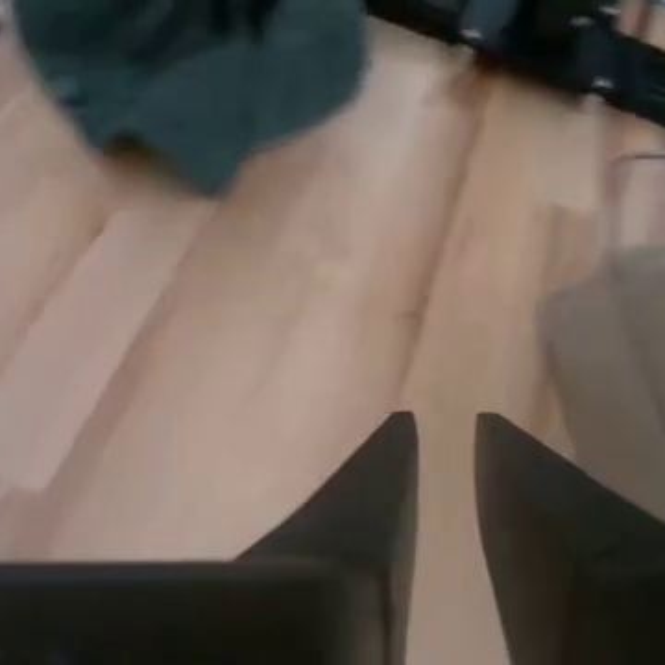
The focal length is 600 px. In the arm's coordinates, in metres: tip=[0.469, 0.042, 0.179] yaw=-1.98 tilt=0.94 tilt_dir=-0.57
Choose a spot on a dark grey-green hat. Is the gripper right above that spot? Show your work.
Dark grey-green hat: pixel (191, 76)
Going straight down, the gripper lands at: (328, 595)
Offset right in the picture ≈ -0.100 m
Offset up in the picture ≈ 0.250 m
Picture right, in the arm's axes = (cos(yaw), sin(yaw)) = (cos(-1.98), sin(-1.98)) = (-0.398, -0.917)
Picture up, in the arm's axes = (-sin(yaw), cos(yaw)) = (0.917, -0.398)
Move = offset right * picture right + offset up * picture up = -0.100 * (-0.398, -0.917) + 0.250 * (0.917, -0.398) = (0.269, -0.008) m
Goal = tip + move = (0.469, 0.042) + (0.269, -0.008) = (0.738, 0.034) m
Distance to move = sqrt(0.269^2 + (-0.008)^2) = 0.269 m
Lined up (within 0.02 m)? 0.269 >= 0.02, so no
